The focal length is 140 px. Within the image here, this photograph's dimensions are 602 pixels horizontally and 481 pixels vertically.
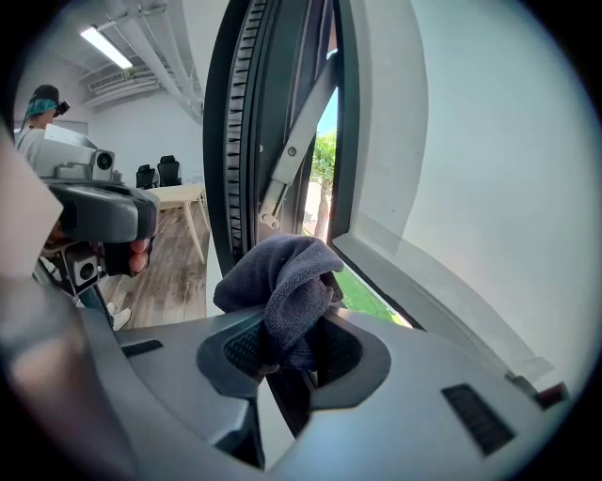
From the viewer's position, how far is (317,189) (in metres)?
0.222

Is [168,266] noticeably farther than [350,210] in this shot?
Yes

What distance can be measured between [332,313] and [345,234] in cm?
17.8

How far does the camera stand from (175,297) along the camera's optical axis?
937 mm

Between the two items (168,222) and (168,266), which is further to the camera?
(168,222)

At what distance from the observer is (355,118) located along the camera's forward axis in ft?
0.475

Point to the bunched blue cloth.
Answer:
(283, 277)

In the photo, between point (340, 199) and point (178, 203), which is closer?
point (340, 199)

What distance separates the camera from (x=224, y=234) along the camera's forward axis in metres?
0.186

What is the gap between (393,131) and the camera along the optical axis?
13.1cm

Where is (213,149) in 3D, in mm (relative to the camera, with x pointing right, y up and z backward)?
(-100, 100, -133)

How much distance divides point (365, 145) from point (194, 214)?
2.807 m

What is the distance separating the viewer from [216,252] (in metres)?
0.203

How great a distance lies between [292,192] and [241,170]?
9.4 cm

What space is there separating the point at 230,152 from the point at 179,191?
1.540 meters

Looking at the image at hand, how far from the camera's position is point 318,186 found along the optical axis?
0.720 ft

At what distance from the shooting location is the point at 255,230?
177 millimetres

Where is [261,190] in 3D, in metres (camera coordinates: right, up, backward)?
(-0.048, 0.059, -0.171)
